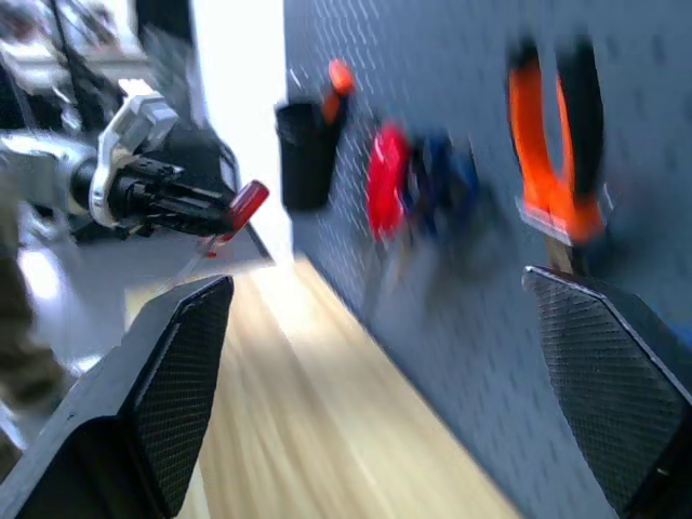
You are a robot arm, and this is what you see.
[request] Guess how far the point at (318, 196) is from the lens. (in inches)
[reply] 18.8 in, roughly.
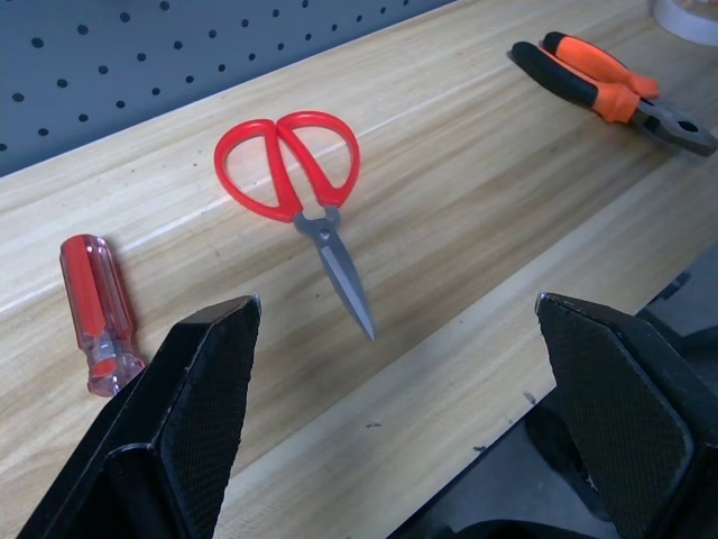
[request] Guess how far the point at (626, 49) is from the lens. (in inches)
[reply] 14.2 in, roughly.
